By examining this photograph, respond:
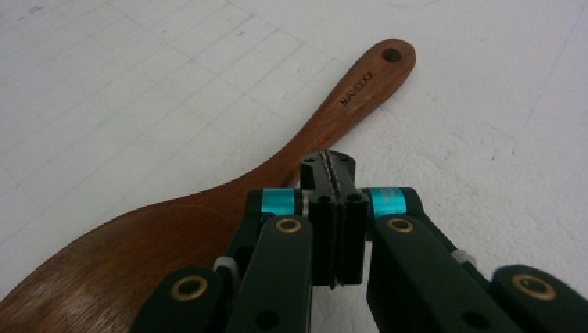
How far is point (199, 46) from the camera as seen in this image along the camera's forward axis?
16.3 centimetres

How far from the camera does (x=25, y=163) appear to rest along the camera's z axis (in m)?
0.128

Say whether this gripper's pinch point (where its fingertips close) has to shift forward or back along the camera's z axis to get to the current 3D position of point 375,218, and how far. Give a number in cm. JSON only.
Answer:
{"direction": "back", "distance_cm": 3.6}

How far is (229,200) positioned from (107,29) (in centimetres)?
14.3

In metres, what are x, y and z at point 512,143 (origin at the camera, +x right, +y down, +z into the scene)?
(0.097, -0.010, 0.133)

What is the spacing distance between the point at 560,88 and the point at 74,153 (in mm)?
232

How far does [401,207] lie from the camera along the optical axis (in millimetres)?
76

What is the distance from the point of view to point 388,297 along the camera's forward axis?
0.206ft

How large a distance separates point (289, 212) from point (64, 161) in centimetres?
11.1

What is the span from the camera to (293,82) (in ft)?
0.494

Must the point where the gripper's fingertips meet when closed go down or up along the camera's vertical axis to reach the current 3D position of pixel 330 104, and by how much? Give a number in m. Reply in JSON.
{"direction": "up", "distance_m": 0.031}

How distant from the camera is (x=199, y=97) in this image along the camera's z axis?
145 millimetres

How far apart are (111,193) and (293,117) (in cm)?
8.3

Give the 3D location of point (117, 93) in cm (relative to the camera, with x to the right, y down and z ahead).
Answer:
(-8.7, -3.6, 14.7)

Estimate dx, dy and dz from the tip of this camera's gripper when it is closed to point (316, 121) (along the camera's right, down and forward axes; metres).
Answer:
(0.000, -0.024, 0.003)

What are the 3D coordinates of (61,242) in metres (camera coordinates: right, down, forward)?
(-0.087, 0.028, 0.112)

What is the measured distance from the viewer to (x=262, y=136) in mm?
134

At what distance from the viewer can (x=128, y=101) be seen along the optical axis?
0.474 ft

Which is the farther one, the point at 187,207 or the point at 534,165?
the point at 534,165

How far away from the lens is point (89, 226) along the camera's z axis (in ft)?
0.376

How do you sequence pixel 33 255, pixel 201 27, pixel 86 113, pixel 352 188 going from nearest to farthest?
pixel 352 188
pixel 33 255
pixel 86 113
pixel 201 27

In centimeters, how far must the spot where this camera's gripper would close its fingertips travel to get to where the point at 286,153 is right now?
1.8

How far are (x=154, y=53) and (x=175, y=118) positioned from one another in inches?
1.89

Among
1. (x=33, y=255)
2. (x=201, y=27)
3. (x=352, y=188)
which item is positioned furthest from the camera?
(x=201, y=27)

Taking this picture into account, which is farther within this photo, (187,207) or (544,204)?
(544,204)

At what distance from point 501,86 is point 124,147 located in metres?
0.182

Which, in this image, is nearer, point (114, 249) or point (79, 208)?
point (114, 249)
